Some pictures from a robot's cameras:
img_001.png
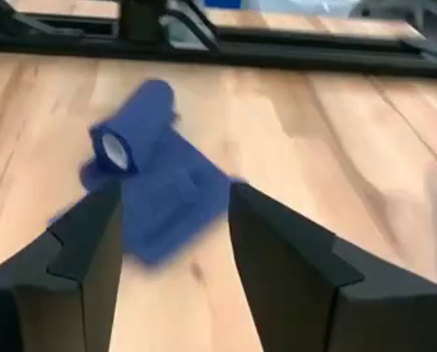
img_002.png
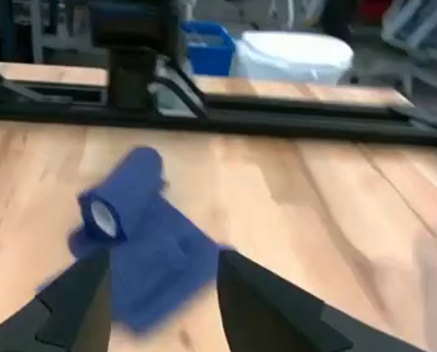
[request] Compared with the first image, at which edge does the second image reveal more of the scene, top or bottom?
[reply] top
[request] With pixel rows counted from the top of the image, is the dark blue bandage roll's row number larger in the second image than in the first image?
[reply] yes
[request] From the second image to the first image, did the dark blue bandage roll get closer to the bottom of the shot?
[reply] no
